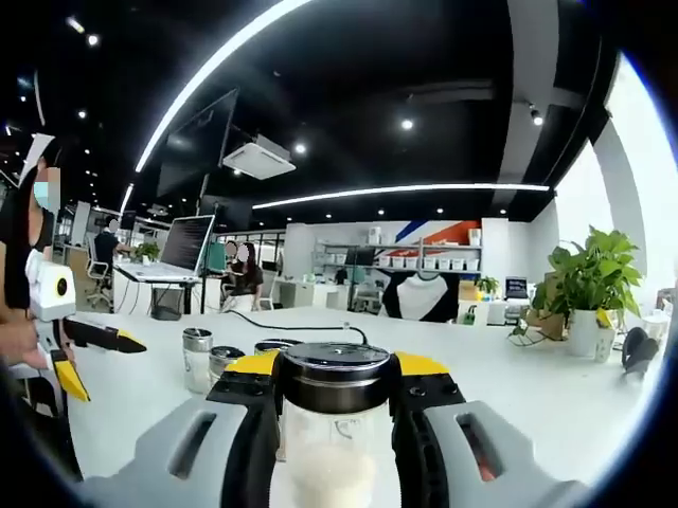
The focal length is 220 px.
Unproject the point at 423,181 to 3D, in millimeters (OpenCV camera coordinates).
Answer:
(1663, -1388, 3910)

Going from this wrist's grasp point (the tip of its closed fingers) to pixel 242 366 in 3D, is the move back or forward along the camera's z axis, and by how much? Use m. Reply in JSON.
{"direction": "back", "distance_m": 0.047}

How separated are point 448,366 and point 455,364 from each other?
0.027 metres

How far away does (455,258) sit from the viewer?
4409 mm

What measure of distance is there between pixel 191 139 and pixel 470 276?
16.162 ft

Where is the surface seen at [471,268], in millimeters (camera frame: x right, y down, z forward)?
(2859, 305, 4103)

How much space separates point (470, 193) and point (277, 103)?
4.047 m

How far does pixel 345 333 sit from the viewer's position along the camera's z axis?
702mm

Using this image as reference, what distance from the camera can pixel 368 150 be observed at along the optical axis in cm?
321.6

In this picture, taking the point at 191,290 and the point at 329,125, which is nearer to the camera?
the point at 191,290

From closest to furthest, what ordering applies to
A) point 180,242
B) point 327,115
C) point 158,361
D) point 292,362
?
1. point 292,362
2. point 158,361
3. point 180,242
4. point 327,115

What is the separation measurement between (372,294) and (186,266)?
167.52 inches

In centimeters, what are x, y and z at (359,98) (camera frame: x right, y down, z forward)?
(27.1, -180.4, 214.3)

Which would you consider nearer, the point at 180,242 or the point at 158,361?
the point at 158,361

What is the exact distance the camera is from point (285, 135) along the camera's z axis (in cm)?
296.4

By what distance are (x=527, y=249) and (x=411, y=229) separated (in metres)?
2.917

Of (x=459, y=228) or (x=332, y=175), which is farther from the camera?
(x=459, y=228)

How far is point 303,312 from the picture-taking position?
1022 mm

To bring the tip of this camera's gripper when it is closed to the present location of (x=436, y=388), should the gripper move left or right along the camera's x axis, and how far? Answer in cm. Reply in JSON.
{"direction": "right", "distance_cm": 2.6}

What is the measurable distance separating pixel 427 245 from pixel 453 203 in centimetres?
119.7

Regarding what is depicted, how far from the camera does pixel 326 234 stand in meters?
5.942

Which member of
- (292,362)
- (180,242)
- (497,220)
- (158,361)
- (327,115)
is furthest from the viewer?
(497,220)

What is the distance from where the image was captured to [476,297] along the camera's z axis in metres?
2.397

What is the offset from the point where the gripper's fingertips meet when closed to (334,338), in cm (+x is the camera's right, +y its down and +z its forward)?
(-1.7, 19.3, 50.0)

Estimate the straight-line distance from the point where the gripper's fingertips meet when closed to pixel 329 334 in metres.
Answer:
0.571

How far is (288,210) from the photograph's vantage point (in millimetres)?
5809

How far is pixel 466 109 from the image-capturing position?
186.9 centimetres
